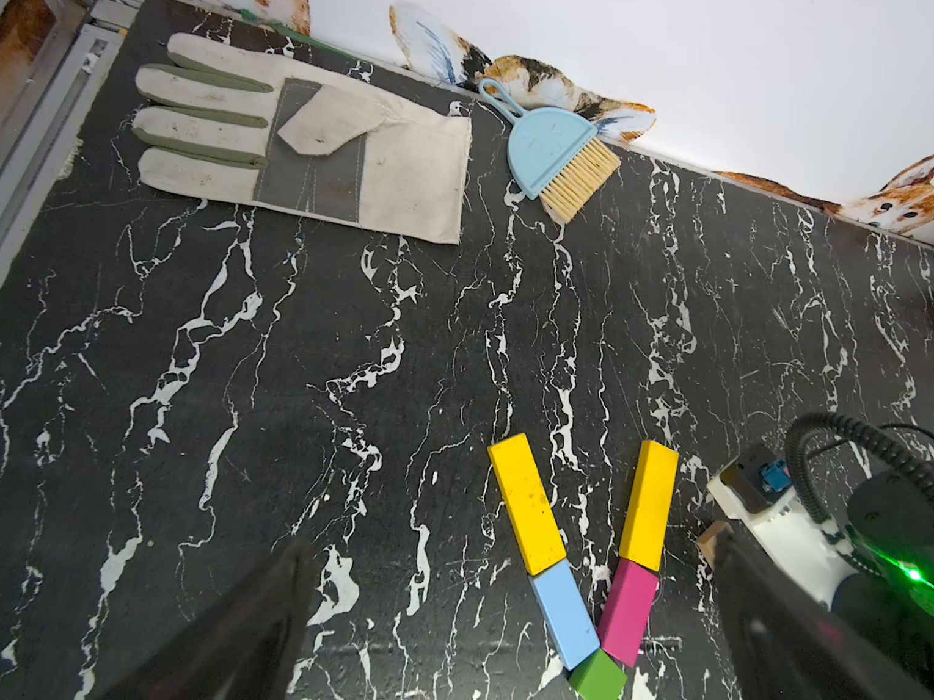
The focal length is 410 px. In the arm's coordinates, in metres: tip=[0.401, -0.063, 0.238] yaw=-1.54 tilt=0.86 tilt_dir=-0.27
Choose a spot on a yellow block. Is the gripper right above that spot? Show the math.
Yellow block: pixel (528, 508)
Going straight down, the gripper lands at: (418, 507)
Error right in the picture ≈ 0.078 m
Error up in the picture ≈ -0.001 m
Picture right, in the arm's axes = (cos(yaw), sin(yaw)) = (cos(-1.54), sin(-1.54)) = (0.031, -1.000)
Picture up, in the arm's axes = (-sin(yaw), cos(yaw)) = (1.000, 0.031)
Move = error right × picture right + error up × picture up = 0.078 × (0.031, -1.000) + (-0.001) × (1.000, 0.031) = (0.001, -0.078) m
New position = tip + move = (0.401, -0.063) + (0.001, -0.078) = (0.402, -0.141) m
Length of the move = √(0.001² + (-0.078)²) = 0.078 m
Lined up (within 0.02 m)? 0.078 ≥ 0.02, so no
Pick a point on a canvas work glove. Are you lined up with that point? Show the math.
Canvas work glove: pixel (267, 131)
Going straight down, the gripper lands at: (418, 507)
Error right in the picture ≈ -0.140 m
Error up in the picture ≈ 0.265 m
Picture right, in the arm's axes = (cos(yaw), sin(yaw)) = (cos(-1.54), sin(-1.54)) = (0.031, -1.000)
Picture up, in the arm's axes = (-sin(yaw), cos(yaw)) = (1.000, 0.031)
Move = error right × picture right + error up × picture up = -0.140 × (0.031, -1.000) + 0.265 × (1.000, 0.031) = (0.261, 0.148) m
New position = tip + move = (0.401, -0.063) + (0.261, 0.148) = (0.662, 0.085) m
Length of the move = √(0.261² + 0.148²) = 0.300 m
Lined up (within 0.02 m)? 0.300 ≥ 0.02, so no
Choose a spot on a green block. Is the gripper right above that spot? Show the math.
Green block: pixel (597, 678)
Going straight down, the gripper lands at: (418, 507)
Error right in the picture ≈ 0.128 m
Error up in the picture ≈ -0.105 m
Picture right, in the arm's axes = (cos(yaw), sin(yaw)) = (cos(-1.54), sin(-1.54)) = (0.031, -1.000)
Picture up, in the arm's axes = (-sin(yaw), cos(yaw)) = (1.000, 0.031)
Move = error right × picture right + error up × picture up = 0.128 × (0.031, -1.000) + (-0.105) × (1.000, 0.031) = (-0.101, -0.131) m
New position = tip + move = (0.401, -0.063) + (-0.101, -0.131) = (0.300, -0.194) m
Length of the move = √((-0.101)² + (-0.131)²) = 0.165 m
Lined up (within 0.02 m)? 0.165 ≥ 0.02, so no
